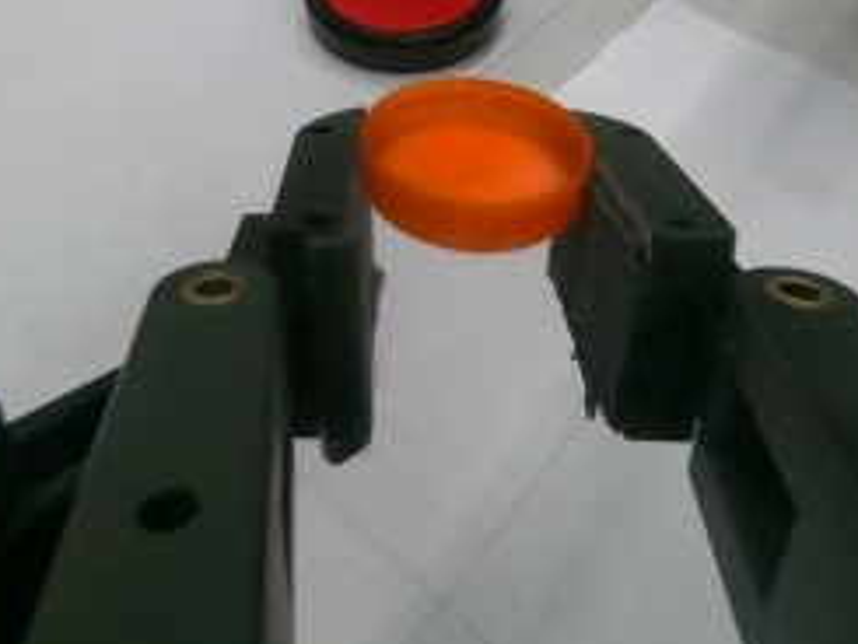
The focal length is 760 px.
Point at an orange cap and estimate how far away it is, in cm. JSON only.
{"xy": [478, 162], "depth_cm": 10.5}
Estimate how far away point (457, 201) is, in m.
0.094
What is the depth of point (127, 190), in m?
0.222
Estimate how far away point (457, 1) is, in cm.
25.6
